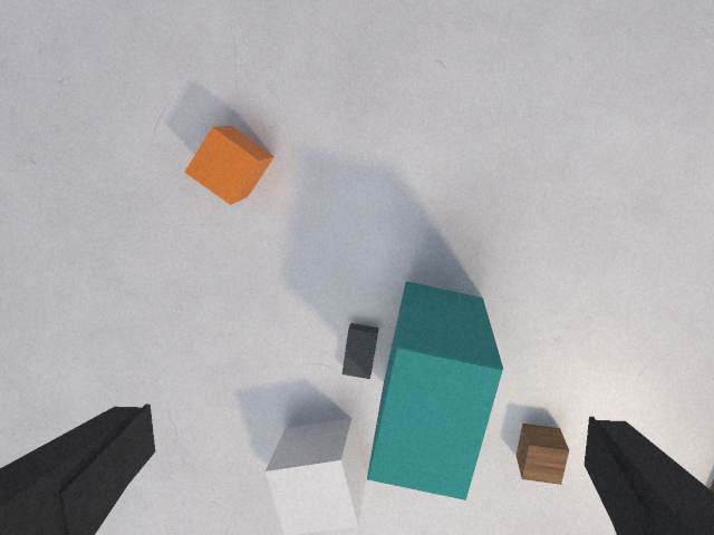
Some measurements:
- camera depth of the point at <546, 250> (inches): 12.6
- camera depth of the block near <359, 350> (inches): 13.5
- camera depth of the box near <435, 392> (inches): 9.7
- camera depth of the cube near <229, 164> (inches): 11.9
- camera depth of the point at <672, 217> (inches): 12.1
- camera depth of the point at <395, 376> (inches): 9.7
